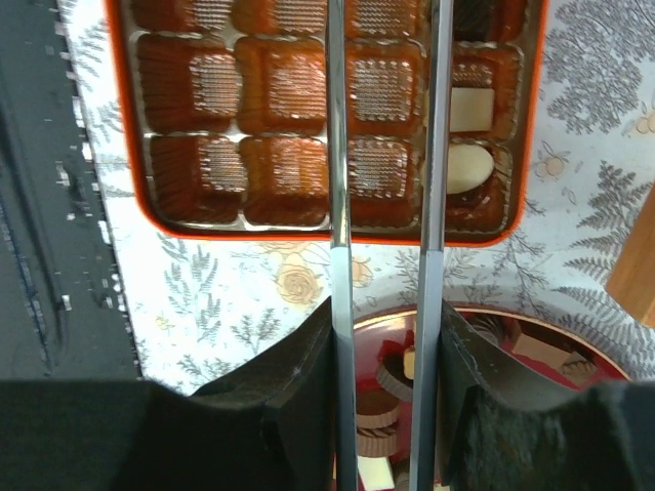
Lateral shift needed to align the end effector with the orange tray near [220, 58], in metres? 0.086 metres to the left
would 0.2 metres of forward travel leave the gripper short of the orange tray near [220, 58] no
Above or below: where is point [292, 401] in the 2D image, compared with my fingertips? below
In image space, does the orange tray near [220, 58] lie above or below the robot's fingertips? above
